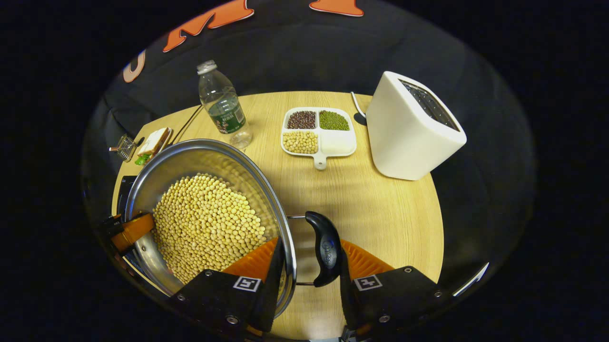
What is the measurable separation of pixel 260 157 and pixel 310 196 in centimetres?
13.8

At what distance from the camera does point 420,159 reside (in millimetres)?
188

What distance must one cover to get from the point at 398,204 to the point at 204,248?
0.34 m

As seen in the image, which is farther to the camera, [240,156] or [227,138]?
[227,138]

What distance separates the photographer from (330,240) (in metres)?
0.12

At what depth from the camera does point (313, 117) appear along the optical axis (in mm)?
341

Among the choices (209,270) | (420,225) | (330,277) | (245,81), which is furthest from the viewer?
(245,81)

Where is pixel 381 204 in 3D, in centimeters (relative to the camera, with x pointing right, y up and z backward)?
(13.7, -6.1, -24.5)

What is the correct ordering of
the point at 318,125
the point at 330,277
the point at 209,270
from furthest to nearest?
1. the point at 318,125
2. the point at 330,277
3. the point at 209,270

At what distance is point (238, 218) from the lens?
7.43 inches

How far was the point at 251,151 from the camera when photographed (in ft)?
1.02

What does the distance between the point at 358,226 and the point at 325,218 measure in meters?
0.13

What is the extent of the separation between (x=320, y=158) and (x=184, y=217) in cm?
26.5

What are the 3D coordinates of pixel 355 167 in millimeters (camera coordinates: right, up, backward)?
(97, 15, -283)

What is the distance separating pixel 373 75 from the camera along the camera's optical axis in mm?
355

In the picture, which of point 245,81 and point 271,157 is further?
point 245,81

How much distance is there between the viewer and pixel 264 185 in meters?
0.14

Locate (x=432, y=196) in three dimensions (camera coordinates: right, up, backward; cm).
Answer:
(28.0, -5.7, -24.4)

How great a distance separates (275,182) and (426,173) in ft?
0.94

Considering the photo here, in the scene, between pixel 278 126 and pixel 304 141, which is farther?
pixel 278 126

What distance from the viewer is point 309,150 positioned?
0.28 meters

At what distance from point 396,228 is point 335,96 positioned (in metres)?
0.43

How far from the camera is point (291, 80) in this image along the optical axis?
399 mm
